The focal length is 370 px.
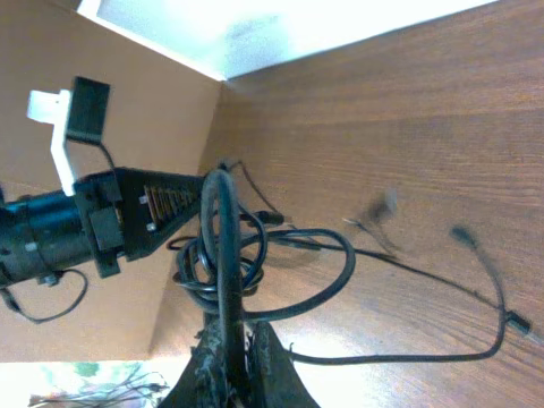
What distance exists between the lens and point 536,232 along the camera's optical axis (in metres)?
0.387

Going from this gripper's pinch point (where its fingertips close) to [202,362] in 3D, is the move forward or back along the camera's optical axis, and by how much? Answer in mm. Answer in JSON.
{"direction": "back", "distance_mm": 27}

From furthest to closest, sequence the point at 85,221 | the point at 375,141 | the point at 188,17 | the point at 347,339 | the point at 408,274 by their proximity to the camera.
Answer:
the point at 188,17 > the point at 375,141 > the point at 347,339 > the point at 408,274 > the point at 85,221

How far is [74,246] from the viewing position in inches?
9.15

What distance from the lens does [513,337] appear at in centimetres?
38.1

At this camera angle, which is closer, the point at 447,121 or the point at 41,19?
the point at 447,121

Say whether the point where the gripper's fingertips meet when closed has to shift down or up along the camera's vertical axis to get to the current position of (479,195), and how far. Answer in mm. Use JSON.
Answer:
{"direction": "up", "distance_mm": 45}

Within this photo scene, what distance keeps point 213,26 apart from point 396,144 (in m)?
0.457

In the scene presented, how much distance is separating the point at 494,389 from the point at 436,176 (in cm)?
24.4

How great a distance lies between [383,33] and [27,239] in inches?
23.44

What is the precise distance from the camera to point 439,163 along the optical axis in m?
0.485

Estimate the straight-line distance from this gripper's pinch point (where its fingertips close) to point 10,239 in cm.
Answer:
19.9

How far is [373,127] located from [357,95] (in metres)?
0.076

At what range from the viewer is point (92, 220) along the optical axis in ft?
0.732

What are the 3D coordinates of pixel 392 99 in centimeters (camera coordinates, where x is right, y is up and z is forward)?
(18.1, 15.8, 56.4)

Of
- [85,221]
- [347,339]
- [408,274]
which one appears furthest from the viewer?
[347,339]

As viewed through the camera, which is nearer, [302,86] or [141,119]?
[302,86]

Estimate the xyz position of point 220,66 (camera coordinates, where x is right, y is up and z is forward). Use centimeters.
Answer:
(-13.3, 35.5, 93.9)

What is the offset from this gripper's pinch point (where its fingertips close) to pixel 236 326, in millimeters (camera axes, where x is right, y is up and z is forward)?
(-2, 7, -12)

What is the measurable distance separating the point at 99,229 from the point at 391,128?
452mm

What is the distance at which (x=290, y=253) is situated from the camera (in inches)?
25.91

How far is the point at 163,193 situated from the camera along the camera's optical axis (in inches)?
10.23

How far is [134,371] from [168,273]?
181.3 centimetres

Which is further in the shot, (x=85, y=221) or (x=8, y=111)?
(x=8, y=111)

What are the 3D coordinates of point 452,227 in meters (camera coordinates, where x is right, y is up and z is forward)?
(0.215, -0.028, 0.452)

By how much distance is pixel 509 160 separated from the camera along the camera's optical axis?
42.1 centimetres

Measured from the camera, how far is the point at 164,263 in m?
1.015
